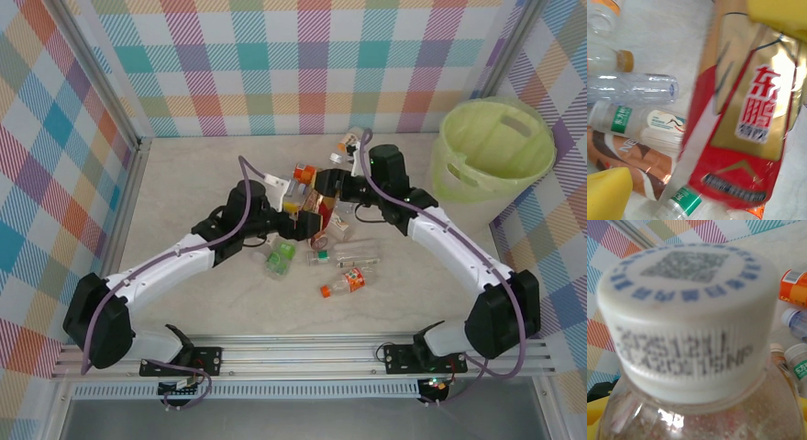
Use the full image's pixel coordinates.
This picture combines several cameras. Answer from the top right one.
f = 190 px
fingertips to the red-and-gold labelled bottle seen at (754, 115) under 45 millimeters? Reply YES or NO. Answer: YES
